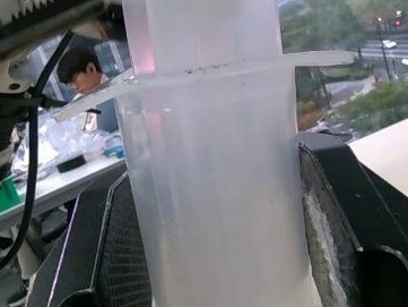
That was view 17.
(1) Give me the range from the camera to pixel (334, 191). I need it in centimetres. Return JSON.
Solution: {"answer_cm": 7.3}
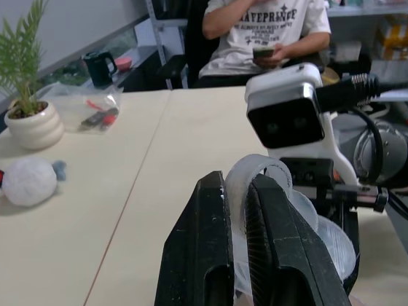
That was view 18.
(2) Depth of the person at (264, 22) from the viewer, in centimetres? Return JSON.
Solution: {"answer_cm": 118.7}
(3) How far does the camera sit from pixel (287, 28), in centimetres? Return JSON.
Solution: {"answer_cm": 118.3}
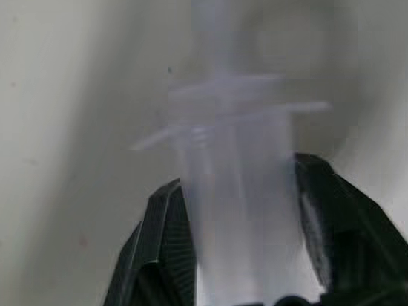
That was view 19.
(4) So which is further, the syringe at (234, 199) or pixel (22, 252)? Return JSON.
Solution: {"answer": "pixel (22, 252)"}
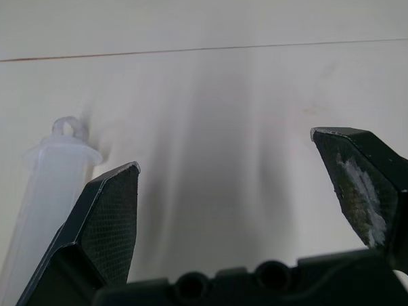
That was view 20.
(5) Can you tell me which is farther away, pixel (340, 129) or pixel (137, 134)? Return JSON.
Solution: {"answer": "pixel (137, 134)"}
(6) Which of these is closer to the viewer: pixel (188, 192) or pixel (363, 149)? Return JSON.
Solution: {"answer": "pixel (363, 149)"}
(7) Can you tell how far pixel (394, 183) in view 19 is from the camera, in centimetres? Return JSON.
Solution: {"answer_cm": 9.3}
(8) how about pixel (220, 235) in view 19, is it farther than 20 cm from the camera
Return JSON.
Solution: {"answer": false}
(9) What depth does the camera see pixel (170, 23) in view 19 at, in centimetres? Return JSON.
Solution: {"answer_cm": 9.9}
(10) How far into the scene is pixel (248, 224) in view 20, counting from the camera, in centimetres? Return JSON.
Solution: {"answer_cm": 16.9}
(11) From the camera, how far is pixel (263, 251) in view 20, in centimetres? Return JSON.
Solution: {"answer_cm": 15.9}
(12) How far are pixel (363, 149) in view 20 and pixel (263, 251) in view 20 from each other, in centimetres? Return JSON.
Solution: {"answer_cm": 10.6}
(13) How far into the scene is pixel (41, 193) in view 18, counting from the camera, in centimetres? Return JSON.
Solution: {"answer_cm": 45.5}
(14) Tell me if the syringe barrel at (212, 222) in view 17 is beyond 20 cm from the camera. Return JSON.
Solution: {"answer": false}
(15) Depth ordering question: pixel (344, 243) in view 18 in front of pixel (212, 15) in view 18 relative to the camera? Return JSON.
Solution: {"answer": true}
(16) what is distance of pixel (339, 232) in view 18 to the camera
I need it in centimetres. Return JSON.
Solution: {"answer_cm": 16.2}
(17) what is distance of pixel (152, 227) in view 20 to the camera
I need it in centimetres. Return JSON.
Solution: {"answer_cm": 16.8}
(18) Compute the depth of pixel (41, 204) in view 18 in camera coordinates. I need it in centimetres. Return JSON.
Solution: {"answer_cm": 46.9}
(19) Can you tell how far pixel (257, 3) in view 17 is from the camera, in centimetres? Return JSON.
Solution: {"answer_cm": 7.9}
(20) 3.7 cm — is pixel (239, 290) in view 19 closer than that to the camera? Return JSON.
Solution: {"answer": false}
